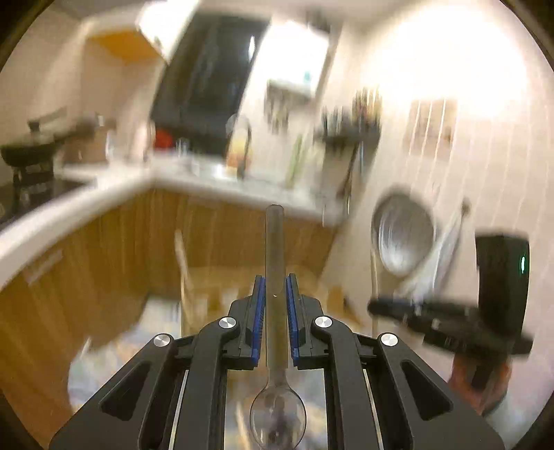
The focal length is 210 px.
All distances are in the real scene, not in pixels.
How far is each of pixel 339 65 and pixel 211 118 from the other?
3.442 ft

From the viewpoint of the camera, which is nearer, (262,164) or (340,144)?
(340,144)

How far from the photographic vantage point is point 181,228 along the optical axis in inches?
40.44

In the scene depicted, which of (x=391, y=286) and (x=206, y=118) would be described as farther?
(x=206, y=118)

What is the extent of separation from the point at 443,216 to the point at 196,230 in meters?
1.08

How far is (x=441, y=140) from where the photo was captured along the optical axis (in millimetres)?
548

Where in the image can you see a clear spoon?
[277,408]

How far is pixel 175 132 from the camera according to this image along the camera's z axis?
1.37 m

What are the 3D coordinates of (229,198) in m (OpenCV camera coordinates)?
(-0.233, -0.153, 1.012)

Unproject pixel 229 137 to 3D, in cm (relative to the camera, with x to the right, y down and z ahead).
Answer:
(-36.0, -68.8, 145.7)

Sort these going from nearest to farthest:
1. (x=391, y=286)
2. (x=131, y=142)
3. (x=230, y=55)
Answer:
(x=391, y=286)
(x=131, y=142)
(x=230, y=55)

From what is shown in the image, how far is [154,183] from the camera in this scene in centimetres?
91.2

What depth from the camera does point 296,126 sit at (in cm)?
146.0

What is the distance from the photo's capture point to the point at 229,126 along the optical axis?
1.42 metres

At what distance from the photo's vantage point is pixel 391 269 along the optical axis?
2.160 ft

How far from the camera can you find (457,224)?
0.47 meters

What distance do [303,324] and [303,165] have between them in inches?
58.66

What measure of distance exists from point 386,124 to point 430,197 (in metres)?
0.49
